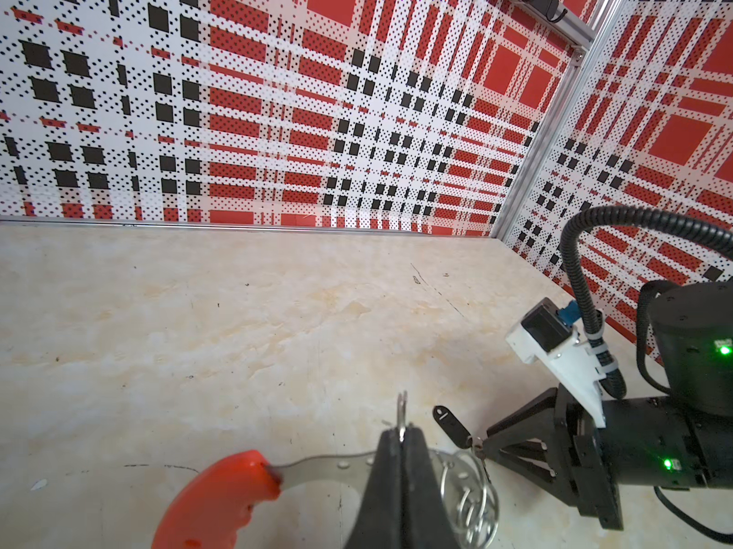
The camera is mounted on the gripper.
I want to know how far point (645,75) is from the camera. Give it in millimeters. approximately 549mm
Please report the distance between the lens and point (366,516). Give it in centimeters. approximately 6.5cm
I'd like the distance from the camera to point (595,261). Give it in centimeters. approximately 64.6cm
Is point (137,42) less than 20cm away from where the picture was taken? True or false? false
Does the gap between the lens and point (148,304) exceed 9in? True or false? true
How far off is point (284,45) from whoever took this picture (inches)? approximately 18.0in
